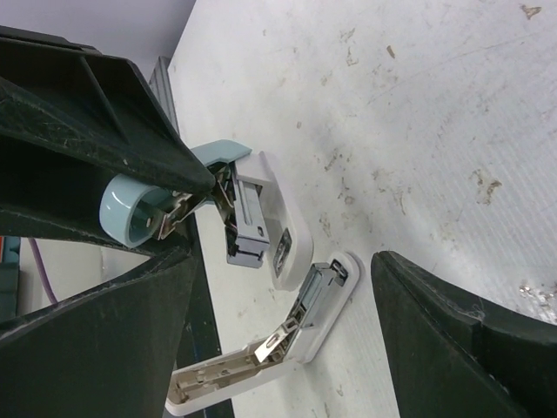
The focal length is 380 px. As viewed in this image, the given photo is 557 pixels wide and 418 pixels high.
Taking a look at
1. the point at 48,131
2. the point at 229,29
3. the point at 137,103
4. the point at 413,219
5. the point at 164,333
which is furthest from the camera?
the point at 229,29

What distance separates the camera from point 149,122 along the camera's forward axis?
17.2 centimetres

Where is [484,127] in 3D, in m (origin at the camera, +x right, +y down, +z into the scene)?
(0.118, -0.047, 0.212)

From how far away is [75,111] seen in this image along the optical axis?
153 mm

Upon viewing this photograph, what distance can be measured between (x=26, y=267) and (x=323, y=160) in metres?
2.402

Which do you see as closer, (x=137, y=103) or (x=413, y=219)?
(x=137, y=103)

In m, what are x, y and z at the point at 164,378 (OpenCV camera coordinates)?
(-0.035, 0.052, 0.117)

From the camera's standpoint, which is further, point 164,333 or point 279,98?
point 279,98

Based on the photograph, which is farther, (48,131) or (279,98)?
(279,98)

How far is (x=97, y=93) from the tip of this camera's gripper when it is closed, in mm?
100

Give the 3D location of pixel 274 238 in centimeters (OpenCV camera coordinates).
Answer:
(-0.2, 1.4, 17.8)

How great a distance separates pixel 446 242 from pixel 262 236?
0.128 metres

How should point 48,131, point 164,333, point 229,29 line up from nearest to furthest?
point 164,333, point 48,131, point 229,29

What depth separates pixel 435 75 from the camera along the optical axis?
0.241 meters

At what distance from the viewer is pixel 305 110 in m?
0.350

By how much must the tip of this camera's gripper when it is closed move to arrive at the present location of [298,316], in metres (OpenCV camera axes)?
(0.015, 0.066, 0.145)

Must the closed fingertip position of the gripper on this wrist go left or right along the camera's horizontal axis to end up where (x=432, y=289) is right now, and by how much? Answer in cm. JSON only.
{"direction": "right", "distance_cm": 3.9}

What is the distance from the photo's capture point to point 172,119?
639 mm

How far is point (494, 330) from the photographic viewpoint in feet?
0.215

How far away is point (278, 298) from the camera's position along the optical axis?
1.189ft

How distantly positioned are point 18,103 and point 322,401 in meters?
0.287

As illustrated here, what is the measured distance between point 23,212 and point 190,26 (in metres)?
0.546

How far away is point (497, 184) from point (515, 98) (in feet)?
0.154

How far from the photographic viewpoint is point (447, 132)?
0.758 ft

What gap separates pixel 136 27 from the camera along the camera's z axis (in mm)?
654

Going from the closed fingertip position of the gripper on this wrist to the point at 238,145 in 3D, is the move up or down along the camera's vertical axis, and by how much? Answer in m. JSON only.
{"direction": "up", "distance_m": 0.054}

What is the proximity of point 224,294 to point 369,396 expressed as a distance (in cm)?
22.9
